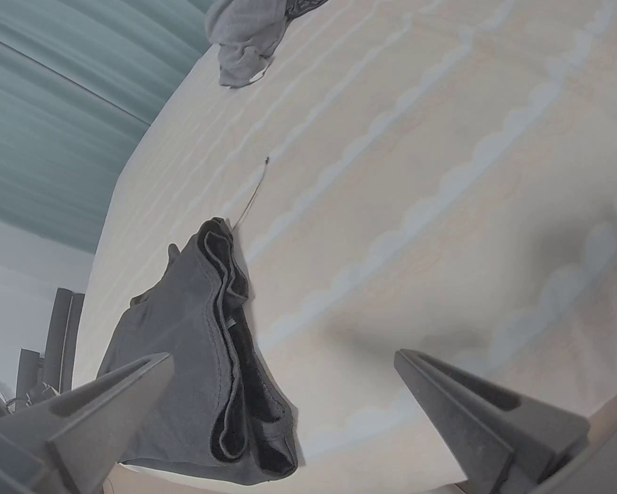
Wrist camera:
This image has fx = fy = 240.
I'm trying to figure out if the surface at (329, 392) or the surface at (312, 129) is closer to the camera. Which?

The surface at (329, 392).

Going by depth from the camera, is the surface at (433, 266) the nearer one relative to the surface at (316, 54)?

yes

What is the depth value of the surface at (437, 254), in metres?

I'd say 0.123 m.

